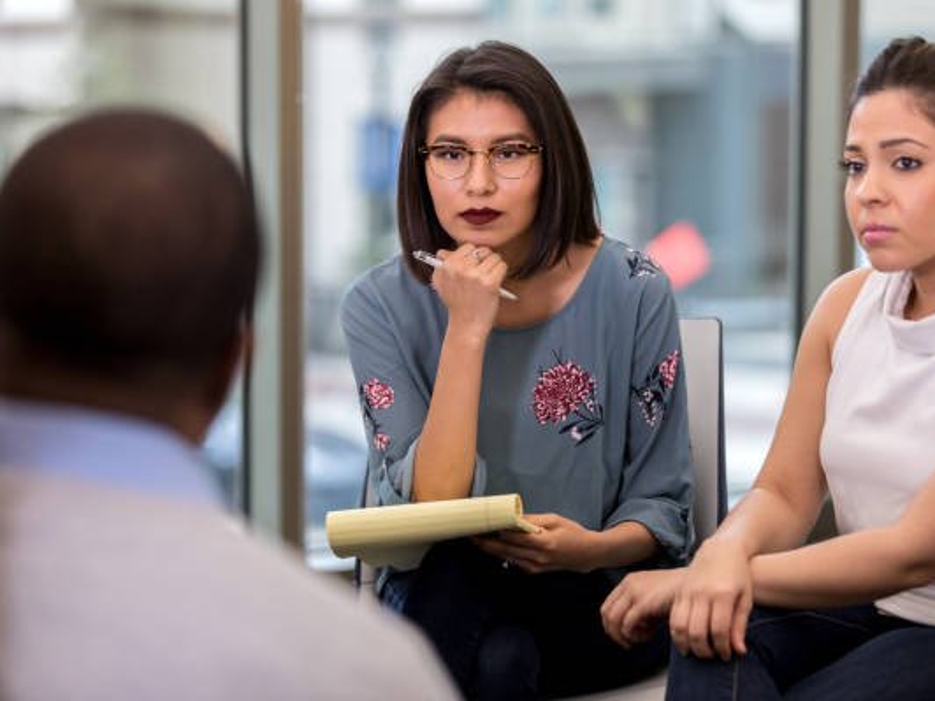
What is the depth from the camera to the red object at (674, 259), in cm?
510.4
